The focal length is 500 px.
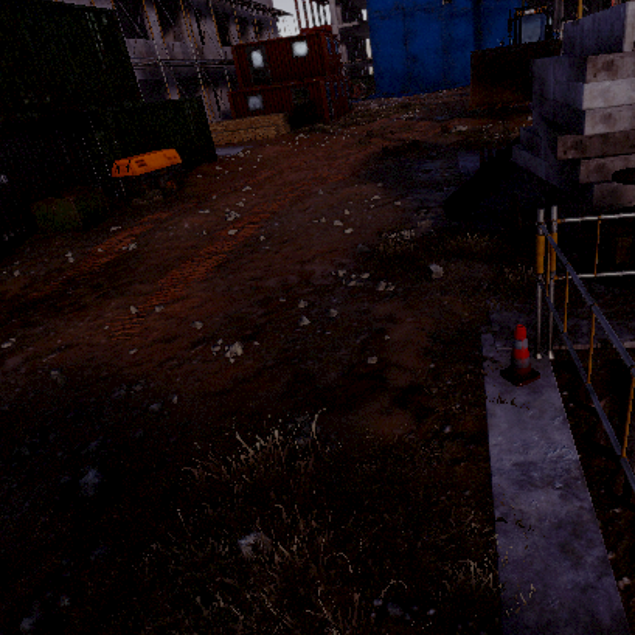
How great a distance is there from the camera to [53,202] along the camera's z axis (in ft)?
40.0

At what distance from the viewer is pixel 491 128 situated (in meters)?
19.0

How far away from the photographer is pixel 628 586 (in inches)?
96.5

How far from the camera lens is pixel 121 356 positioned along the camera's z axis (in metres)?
6.13

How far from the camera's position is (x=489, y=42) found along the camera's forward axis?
51.6 meters

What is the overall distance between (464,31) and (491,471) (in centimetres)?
5959

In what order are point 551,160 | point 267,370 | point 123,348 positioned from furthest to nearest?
1. point 551,160
2. point 123,348
3. point 267,370

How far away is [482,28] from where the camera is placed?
168ft

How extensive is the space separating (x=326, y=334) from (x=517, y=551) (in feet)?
10.8

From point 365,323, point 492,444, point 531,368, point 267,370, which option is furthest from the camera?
point 365,323

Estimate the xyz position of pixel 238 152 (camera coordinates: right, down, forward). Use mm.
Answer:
(-3333, -7224, 22459)

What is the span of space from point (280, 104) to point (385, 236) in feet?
83.8

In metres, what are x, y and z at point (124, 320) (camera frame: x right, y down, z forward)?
(-2.49, 0.05, 6.91)

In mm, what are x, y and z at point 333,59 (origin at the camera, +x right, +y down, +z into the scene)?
(1211, -17071, 33170)

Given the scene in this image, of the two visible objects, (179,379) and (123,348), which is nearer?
(179,379)

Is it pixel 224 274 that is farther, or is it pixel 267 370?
pixel 224 274

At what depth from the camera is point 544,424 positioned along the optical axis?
3600 millimetres

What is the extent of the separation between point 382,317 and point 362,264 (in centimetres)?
192

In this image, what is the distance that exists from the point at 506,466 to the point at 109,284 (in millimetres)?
7326

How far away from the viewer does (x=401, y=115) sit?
98.8 ft

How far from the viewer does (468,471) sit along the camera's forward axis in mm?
3392

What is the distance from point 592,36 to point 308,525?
7.69 m

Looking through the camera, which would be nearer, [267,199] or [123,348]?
[123,348]
